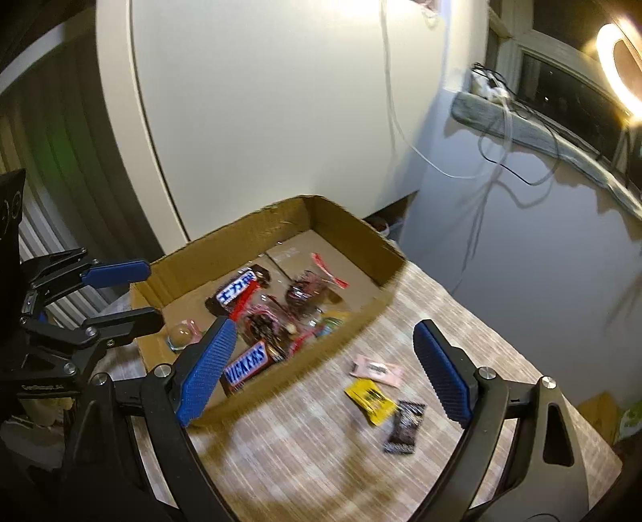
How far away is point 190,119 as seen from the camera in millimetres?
230

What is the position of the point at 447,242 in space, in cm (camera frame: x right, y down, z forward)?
(38.0, -3.7, 68.9)

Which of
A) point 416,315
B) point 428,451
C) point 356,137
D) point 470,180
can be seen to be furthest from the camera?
point 470,180

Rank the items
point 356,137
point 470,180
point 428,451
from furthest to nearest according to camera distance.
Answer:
point 470,180
point 356,137
point 428,451

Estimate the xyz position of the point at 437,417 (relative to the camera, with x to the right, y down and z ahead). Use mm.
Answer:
(109, 155, 179)

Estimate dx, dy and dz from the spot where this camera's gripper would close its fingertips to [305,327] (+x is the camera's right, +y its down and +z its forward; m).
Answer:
(-0.016, 0.031, 0.093)

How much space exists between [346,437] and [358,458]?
2.3cm

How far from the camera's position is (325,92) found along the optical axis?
0.32 meters

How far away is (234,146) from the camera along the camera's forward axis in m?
0.29

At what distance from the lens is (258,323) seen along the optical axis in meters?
0.22

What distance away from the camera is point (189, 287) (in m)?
0.27

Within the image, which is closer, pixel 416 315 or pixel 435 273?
pixel 416 315

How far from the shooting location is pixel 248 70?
0.767 ft

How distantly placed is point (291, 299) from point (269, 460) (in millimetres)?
158

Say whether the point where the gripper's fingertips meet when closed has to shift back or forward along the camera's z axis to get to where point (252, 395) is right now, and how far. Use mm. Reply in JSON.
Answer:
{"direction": "forward", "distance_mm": 41}

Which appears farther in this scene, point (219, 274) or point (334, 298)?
point (219, 274)

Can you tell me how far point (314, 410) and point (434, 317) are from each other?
0.17 metres

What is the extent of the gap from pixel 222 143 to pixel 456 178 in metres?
0.57

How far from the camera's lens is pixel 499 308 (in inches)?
23.34

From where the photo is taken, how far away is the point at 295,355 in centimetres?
16.8

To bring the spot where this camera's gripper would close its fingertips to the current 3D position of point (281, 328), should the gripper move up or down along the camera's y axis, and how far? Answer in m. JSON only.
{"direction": "down", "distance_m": 0.030}

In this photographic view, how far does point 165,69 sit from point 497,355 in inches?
19.22

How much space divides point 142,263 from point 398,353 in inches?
9.66

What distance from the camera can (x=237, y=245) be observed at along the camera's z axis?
293 millimetres

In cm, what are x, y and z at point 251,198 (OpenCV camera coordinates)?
(-10.7, -8.5, 36.2)

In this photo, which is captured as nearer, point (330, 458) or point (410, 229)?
point (330, 458)

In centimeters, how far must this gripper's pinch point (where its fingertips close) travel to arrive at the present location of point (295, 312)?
11.3
